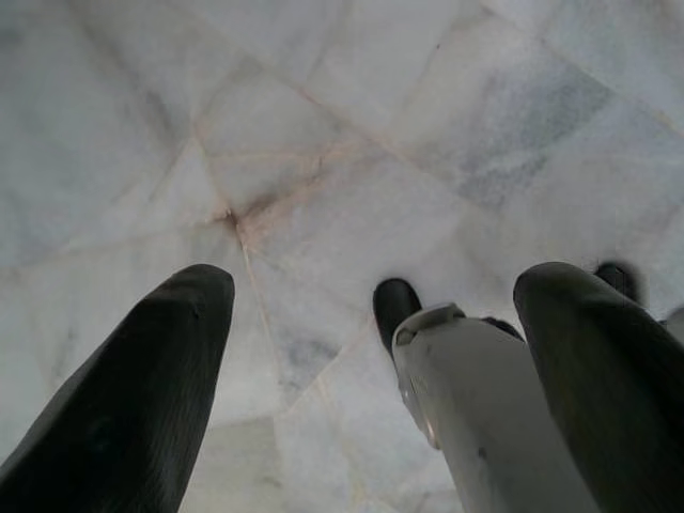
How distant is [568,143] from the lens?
60.8 cm

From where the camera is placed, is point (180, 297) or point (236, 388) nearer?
point (180, 297)

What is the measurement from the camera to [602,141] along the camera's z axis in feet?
1.988

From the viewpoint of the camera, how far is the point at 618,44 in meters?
0.602

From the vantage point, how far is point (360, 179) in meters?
0.621

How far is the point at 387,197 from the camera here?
24.41 inches

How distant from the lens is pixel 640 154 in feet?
1.982

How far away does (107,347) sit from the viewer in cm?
6.5

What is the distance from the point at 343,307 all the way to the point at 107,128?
44.3cm

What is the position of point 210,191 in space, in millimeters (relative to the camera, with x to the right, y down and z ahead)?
(-203, -97, 631)

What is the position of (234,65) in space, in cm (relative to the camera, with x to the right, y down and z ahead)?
(-16.6, -28.1, 62.4)

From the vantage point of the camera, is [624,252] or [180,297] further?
[624,252]

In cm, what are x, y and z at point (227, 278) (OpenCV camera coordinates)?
(-2.8, 0.5, 10.1)

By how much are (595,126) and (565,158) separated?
62 millimetres

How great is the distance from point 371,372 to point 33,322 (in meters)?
0.527

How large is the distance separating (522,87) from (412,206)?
0.759 ft

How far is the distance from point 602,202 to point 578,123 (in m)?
0.117

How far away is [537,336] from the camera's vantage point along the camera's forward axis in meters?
0.079

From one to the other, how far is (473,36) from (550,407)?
647 millimetres

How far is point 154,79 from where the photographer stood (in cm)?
63.1
